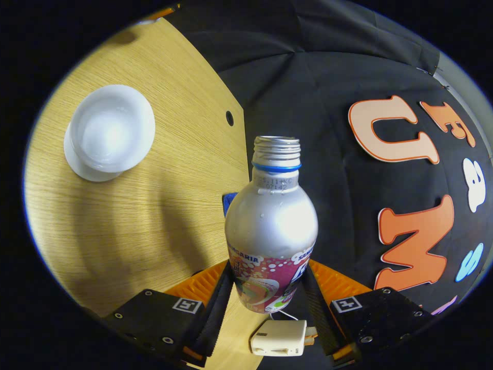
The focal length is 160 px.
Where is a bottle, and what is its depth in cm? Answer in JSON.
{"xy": [271, 216], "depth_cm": 8.7}
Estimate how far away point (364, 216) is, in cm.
39.3
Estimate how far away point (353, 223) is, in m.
0.403
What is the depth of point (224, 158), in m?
0.388
